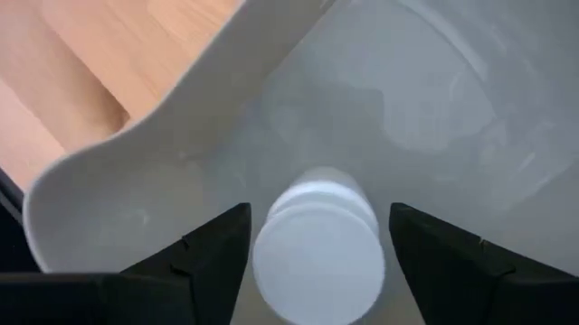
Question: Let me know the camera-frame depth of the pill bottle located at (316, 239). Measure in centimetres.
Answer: 7.3 cm

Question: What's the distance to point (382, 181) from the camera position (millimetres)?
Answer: 136 mm

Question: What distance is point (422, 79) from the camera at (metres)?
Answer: 0.128 m

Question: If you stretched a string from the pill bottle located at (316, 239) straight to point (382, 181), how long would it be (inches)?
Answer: 2.9 in

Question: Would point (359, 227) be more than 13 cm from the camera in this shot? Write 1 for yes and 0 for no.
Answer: 0

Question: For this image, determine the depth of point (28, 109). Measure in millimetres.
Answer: 168 mm

